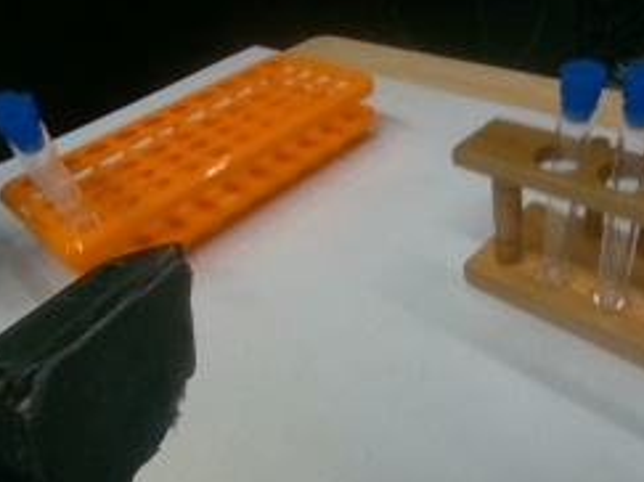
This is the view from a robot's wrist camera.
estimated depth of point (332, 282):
334 mm
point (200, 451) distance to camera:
267 mm
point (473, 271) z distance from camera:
293 mm
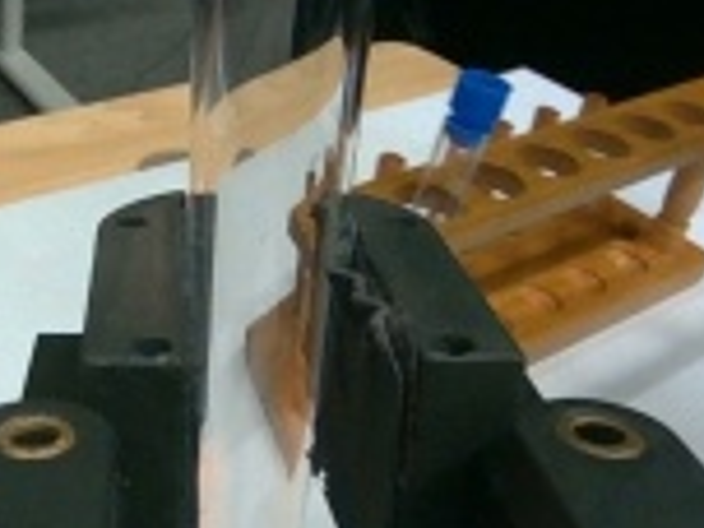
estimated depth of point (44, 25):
2042 mm
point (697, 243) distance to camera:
516 mm
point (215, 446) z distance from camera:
83 mm
